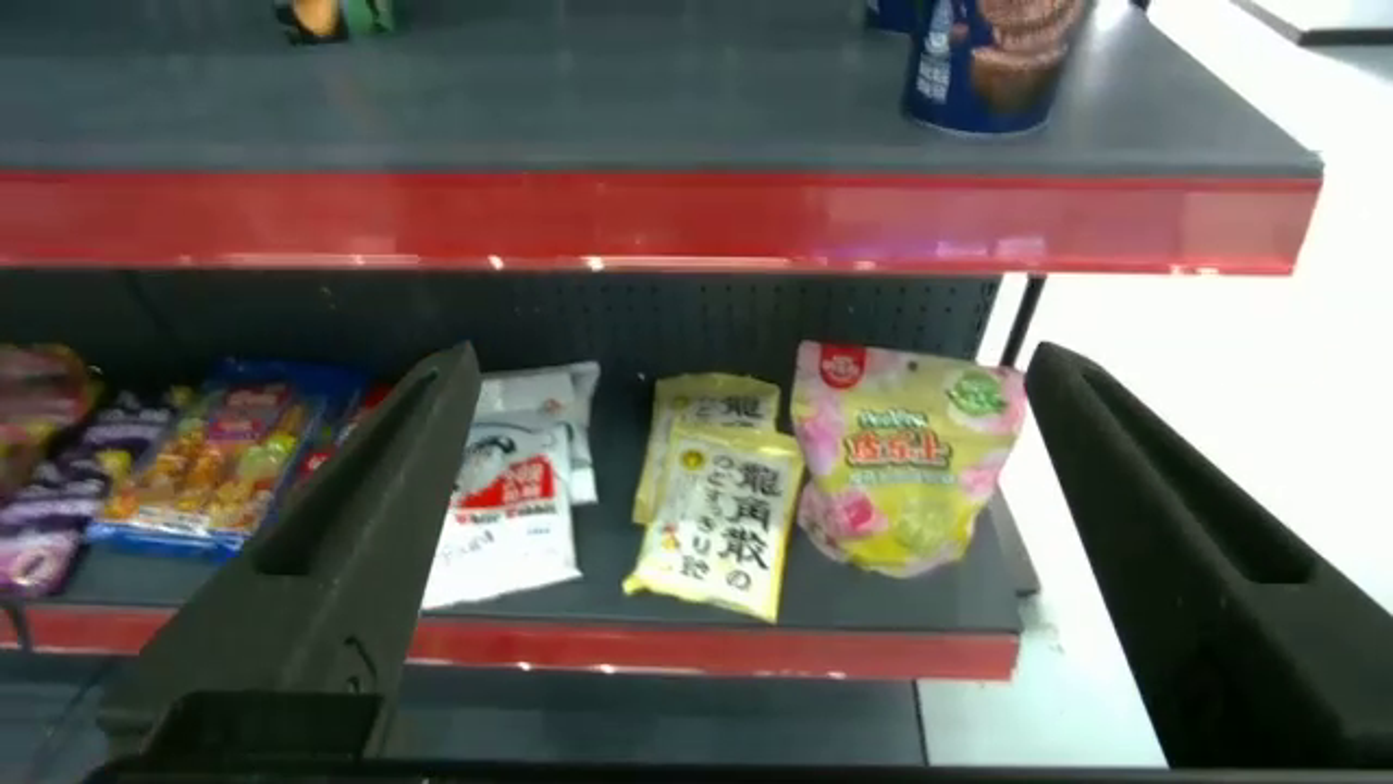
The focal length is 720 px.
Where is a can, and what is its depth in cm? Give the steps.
Position in the image: (989, 53)
Edge pixels: (908, 67), (1063, 67)
Apparent size = 1063 - 908 = 155 px
True size ~ 6.1 cm
Depth = focal length * true size / apparent size = 720 * 6.1 / 155 = 28.3 cm
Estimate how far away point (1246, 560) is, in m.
0.082
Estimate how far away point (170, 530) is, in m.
0.641
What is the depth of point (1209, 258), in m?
0.300
